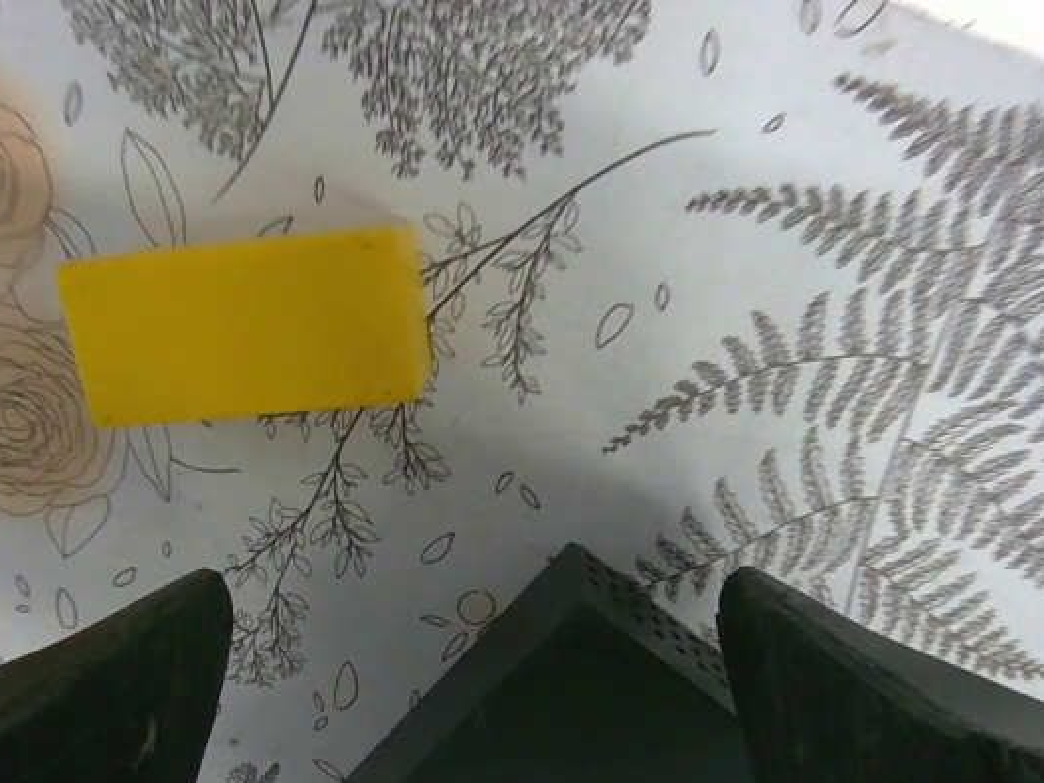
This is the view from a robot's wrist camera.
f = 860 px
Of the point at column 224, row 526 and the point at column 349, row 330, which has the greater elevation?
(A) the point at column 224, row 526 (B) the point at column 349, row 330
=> B
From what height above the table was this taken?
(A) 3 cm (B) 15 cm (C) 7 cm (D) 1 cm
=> B
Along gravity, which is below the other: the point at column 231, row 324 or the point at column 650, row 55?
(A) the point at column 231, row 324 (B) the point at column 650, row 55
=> B
